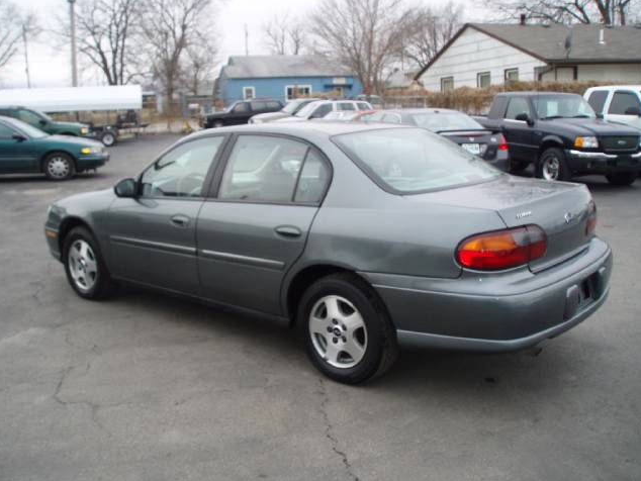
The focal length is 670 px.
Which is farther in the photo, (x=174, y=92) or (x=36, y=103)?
(x=174, y=92)

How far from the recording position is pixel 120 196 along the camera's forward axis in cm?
537

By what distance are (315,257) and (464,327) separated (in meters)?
0.97

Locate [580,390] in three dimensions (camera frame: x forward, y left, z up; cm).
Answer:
(386, -149, -86)

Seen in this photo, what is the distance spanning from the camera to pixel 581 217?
4055 mm

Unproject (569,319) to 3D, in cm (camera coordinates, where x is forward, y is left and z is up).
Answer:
(370, -137, -44)

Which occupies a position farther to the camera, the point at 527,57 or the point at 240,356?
the point at 527,57

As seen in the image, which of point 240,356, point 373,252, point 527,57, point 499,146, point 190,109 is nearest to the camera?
point 373,252

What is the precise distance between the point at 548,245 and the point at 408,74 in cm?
6957

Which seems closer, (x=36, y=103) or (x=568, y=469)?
(x=568, y=469)

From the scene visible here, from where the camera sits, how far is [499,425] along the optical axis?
349 centimetres

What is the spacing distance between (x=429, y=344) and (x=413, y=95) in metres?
27.0

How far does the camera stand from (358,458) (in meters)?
3.21

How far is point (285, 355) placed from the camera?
4590 millimetres

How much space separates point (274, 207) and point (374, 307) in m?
0.99

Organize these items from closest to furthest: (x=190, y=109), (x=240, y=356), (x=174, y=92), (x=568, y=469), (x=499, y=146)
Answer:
(x=568, y=469), (x=240, y=356), (x=499, y=146), (x=190, y=109), (x=174, y=92)

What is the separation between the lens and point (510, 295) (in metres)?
3.41

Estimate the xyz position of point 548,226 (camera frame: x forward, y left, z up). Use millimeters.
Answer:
(3699, -1253, 75)

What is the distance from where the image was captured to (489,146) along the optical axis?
37.5ft

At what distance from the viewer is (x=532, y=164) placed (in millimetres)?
14063

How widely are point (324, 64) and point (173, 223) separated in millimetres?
42568

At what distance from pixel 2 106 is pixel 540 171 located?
57.8 ft

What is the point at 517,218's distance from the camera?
3.56 meters
